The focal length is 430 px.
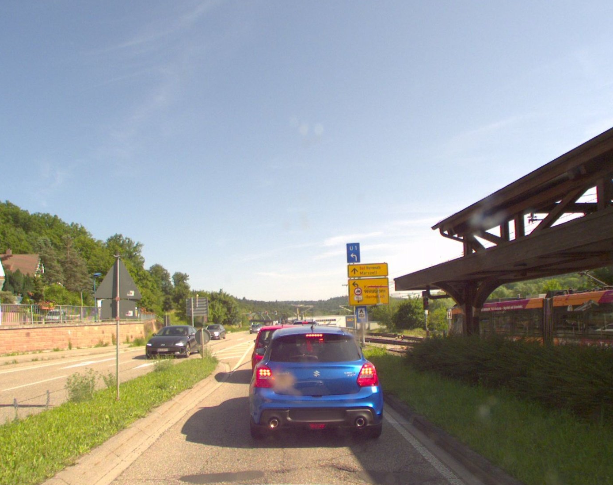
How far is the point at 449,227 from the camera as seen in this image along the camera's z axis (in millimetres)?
13432

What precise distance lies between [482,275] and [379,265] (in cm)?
785

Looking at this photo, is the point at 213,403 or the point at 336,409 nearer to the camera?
the point at 336,409

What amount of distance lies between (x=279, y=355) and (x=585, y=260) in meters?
7.78

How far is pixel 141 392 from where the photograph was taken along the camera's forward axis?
7.73 m

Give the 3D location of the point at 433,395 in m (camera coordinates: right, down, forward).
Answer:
(2.09, 2.51, 6.97)

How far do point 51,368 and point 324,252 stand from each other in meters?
12.1

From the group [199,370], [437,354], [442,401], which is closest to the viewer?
[442,401]

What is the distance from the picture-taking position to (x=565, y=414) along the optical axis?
562 cm

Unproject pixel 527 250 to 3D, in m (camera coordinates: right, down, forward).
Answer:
(3.95, 0.21, 8.15)

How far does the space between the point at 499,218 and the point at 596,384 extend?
6.88 meters

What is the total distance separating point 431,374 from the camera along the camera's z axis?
9.87m

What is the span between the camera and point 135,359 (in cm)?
1850

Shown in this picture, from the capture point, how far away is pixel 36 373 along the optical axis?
13040 mm

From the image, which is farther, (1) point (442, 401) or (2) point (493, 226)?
(2) point (493, 226)

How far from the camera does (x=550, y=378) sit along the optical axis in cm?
633

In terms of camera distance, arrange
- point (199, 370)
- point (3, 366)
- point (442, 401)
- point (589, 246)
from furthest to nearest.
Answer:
point (3, 366) → point (199, 370) → point (589, 246) → point (442, 401)

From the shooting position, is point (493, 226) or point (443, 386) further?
point (493, 226)

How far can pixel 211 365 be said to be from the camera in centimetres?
1272

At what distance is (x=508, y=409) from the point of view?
6.08 m

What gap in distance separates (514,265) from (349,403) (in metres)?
6.16

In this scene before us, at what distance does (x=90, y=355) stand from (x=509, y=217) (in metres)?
19.6

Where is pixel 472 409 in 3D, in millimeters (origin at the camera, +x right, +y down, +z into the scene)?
(2283, 2292, 5817)
